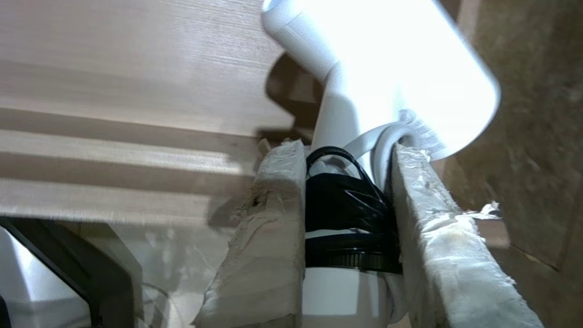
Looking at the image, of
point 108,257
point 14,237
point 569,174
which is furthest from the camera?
point 108,257

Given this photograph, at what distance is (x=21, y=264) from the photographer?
460mm

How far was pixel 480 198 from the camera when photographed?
438 mm

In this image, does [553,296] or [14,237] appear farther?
[14,237]

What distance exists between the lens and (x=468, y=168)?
1.536 feet

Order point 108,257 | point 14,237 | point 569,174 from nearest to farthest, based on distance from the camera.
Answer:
point 569,174
point 14,237
point 108,257

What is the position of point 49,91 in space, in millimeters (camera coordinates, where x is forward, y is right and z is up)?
(379, -233, 69)

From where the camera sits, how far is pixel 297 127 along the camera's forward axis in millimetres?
426

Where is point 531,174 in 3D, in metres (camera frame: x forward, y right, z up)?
(0.357, 0.240, -0.011)

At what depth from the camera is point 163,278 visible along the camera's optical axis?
28.31 inches

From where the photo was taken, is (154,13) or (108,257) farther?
(108,257)

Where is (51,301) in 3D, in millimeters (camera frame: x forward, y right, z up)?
(484, -302, -174)

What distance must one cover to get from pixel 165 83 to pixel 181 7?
7.6 centimetres

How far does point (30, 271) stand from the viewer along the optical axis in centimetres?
46.6

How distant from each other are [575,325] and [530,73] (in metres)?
0.24

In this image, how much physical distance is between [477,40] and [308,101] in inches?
9.41

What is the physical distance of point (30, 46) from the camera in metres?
0.37

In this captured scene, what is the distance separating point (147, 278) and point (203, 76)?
0.47 m

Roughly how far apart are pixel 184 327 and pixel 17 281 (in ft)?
1.20

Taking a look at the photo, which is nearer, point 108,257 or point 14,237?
point 14,237

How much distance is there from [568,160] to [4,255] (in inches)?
23.90

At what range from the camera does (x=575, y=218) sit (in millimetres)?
303

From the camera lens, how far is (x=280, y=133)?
1.396 feet
